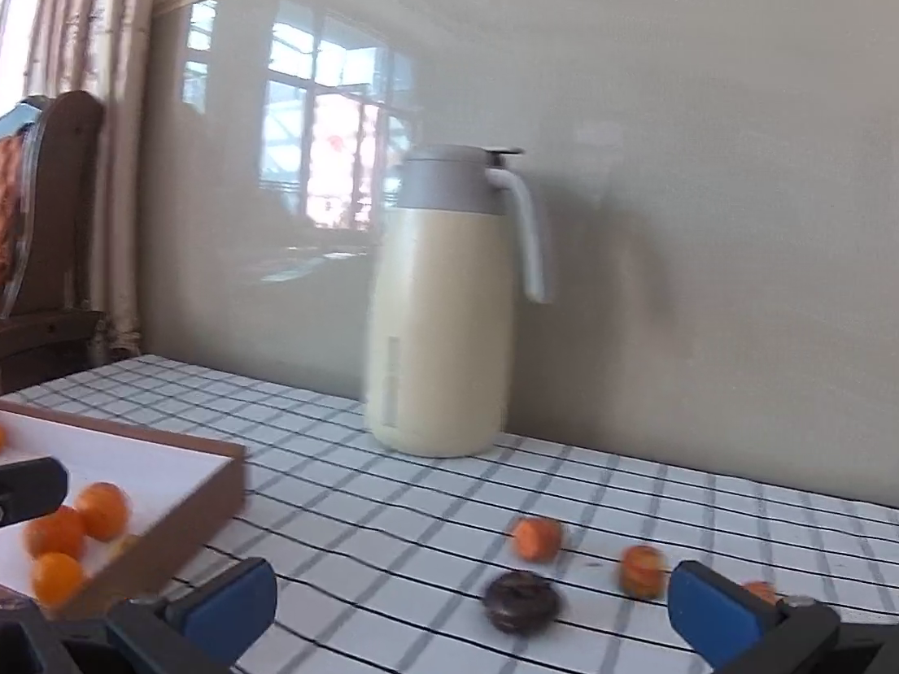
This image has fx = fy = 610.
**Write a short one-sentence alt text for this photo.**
A gripper reaches over a checked tablecloth holding a cream jug, a box of orange fruit and a few small round items.

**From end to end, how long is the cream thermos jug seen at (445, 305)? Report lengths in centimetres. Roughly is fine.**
27

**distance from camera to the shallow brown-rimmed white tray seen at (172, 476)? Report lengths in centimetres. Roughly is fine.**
42

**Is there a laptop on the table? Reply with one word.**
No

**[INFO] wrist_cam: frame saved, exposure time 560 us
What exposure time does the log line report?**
560 us

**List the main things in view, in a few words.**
Jug, checked tablecloth, box, orange fruit, dark round object, chair, curtain, gripper

